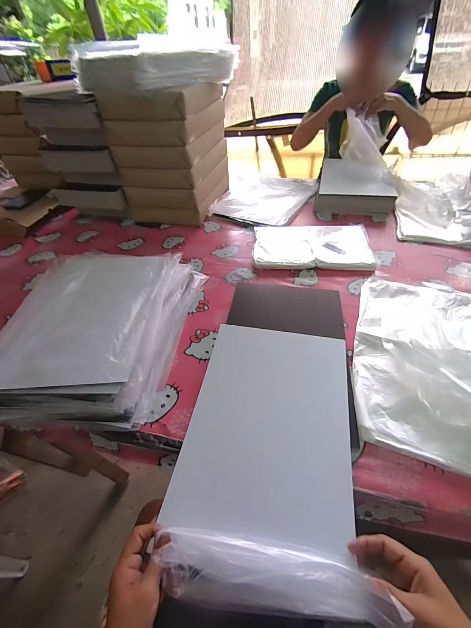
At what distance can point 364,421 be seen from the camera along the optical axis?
1.473ft

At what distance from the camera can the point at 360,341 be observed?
22.42 inches

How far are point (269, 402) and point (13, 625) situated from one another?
49.72 inches

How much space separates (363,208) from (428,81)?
112.7 cm

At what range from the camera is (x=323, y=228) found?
2.887 feet

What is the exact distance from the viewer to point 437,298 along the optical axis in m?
0.649

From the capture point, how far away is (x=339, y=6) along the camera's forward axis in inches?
53.57

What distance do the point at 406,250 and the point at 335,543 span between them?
75.2cm

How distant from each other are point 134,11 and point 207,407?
250.4 centimetres

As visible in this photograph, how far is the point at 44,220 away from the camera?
108.3 cm

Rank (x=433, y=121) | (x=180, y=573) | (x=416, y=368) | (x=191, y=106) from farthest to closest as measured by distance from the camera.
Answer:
(x=433, y=121), (x=191, y=106), (x=416, y=368), (x=180, y=573)

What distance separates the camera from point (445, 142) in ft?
5.101

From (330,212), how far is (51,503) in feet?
5.822

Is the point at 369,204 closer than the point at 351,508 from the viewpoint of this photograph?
No

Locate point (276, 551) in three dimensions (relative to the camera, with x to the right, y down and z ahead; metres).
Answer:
(0.048, 0.280, 0.331)

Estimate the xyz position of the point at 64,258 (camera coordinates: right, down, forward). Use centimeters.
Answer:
(-43.7, -14.2, 72.0)

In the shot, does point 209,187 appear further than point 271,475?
Yes

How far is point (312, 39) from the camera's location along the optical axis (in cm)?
145.9

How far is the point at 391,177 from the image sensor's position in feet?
3.404

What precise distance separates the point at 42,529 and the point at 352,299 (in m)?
1.421

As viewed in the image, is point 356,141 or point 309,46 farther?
point 309,46

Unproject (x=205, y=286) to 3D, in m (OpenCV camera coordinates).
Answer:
(-0.080, -0.073, 0.739)

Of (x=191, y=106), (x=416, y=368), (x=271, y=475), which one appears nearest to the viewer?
(x=271, y=475)
